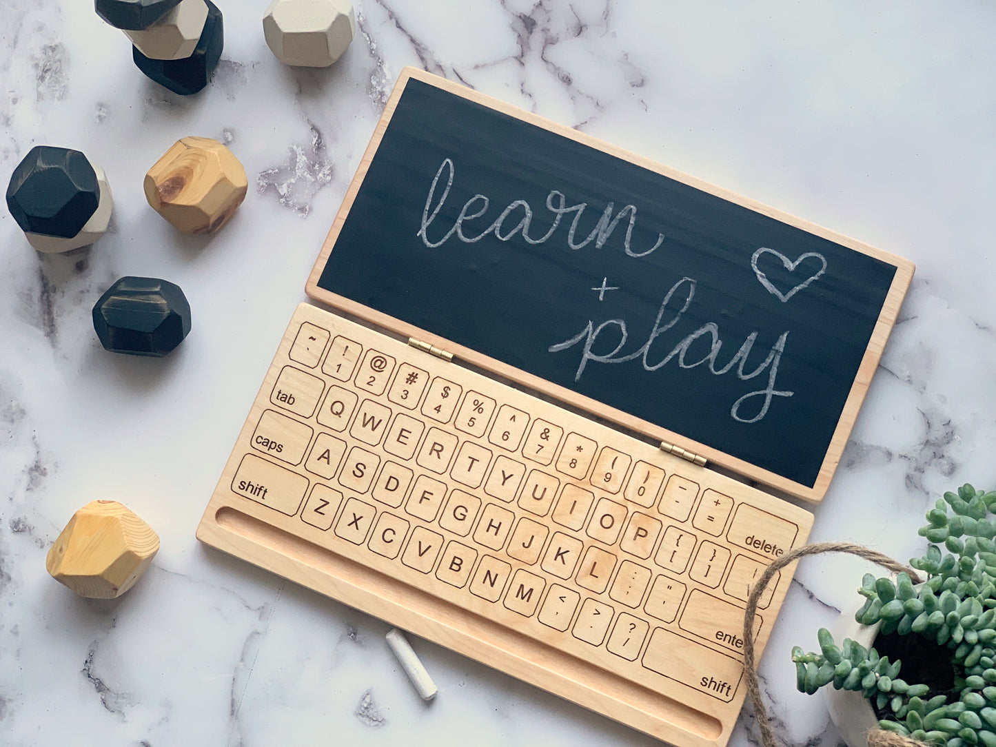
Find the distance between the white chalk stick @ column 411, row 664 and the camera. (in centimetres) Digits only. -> 52.0
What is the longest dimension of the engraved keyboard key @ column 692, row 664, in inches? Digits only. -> 2.1
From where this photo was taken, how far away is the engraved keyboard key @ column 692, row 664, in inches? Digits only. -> 20.2
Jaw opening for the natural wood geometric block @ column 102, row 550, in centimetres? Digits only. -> 5.7
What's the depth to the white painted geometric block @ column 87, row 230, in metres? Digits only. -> 0.529
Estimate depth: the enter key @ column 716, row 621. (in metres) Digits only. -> 0.515
